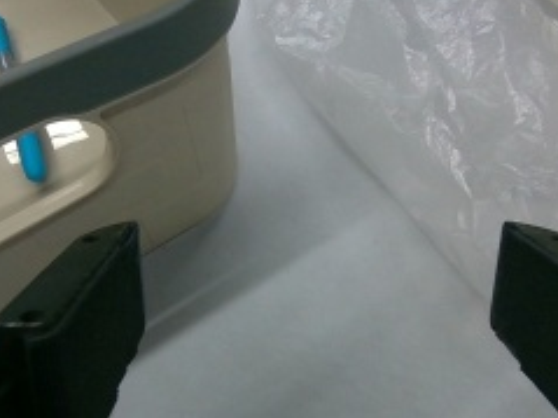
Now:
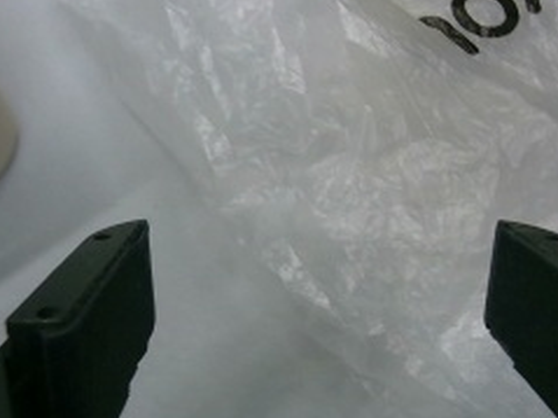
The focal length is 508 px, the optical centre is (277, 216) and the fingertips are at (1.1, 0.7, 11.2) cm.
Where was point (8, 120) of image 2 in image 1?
[236, 151]
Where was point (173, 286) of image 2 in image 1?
[406, 322]
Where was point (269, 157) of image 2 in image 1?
[514, 199]
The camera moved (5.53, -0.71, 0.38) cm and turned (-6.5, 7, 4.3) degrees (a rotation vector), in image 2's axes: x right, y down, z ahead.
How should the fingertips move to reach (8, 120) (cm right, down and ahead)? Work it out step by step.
Match in image 1: (236, 151)
Lens distortion: small
Without the rotation = (236, 151) rotated by (6.5, -7, -4.3) degrees = (164, 95)
Shift in x = 164 - 8 = 156 px
Pixels from centre = 164 - 277 = -113 px
Depth = (focal length · move right - pixels from centre · move ahead) / shift = (508 · 5.53 - (-113) · 0.38) / 156 = (2809.24 - (-42.94)) / 156 = 2852.18 / 156 = 18.3 cm
Right of the camera = (x - centre x) · depth / focal length = (8 - 277) · 18.3 / 508 = -9.7 cm
Down from the camera = (y - centre y) · depth / focal length = (120 - 216) · 18.3 / 508 = -3.5 cm
From the fingertips = (right, down, depth) - fingertips = (-9.7, -3.5, 18.3) - (1.1, 0.7, 11.2) = (-10.8, -4.2, 7.1) cm
Between the fingers? no
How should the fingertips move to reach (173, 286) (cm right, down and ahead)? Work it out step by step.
Match in image 1: (406, 322)
Lens distortion: small
Without the rotation = (406, 322) rotated by (6.5, -7, -4.3) degrees = (345, 254)
Shift in x = 345 - 173 = 172 px
Pixels from centre = 345 - 277 = 68 px
Depth = (focal length · move right - pixels from centre · move ahead) / shift = (508 · 5.53 - 68 · 0.38) / 172 = (2809.24 - 25.84) / 172 = 2783.4 / 172 = 16.2 cm
Right of the camera = (x - centre x) · depth / focal length = (173 - 277) · 16.2 / 508 = -3.3 cm
Down from the camera = (y - centre y) · depth / focal length = (286 - 216) · 16.2 / 508 = 2.2 cm
From the fingertips = (right, down, depth) - fingertips = (-3.3, 2.2, 16.2) - (1.1, 0.7, 11.2) = (-4.4, 1.5, 5.0) cm
Between the fingers? no
